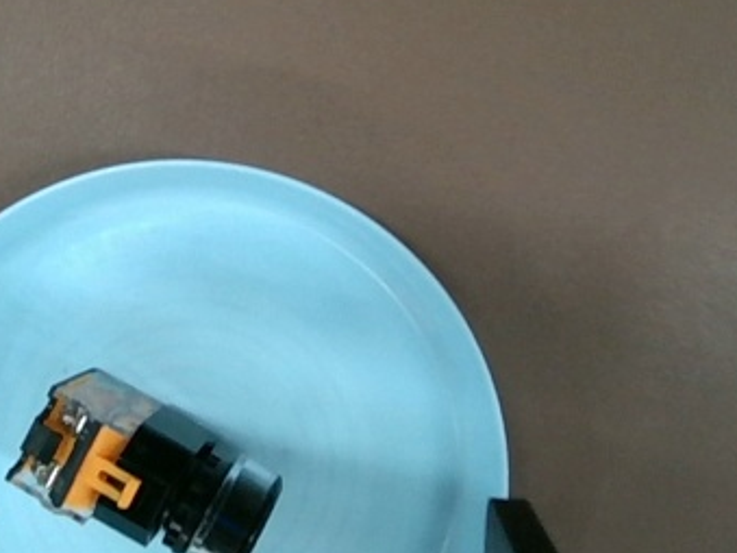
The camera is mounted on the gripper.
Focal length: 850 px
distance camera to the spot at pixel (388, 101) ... 25.3 cm
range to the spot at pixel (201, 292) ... 24.7 cm
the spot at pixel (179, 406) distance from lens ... 25.2 cm
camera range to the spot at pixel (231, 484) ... 22.6 cm
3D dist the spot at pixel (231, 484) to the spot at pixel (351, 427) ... 4.5 cm
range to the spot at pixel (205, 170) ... 23.2 cm
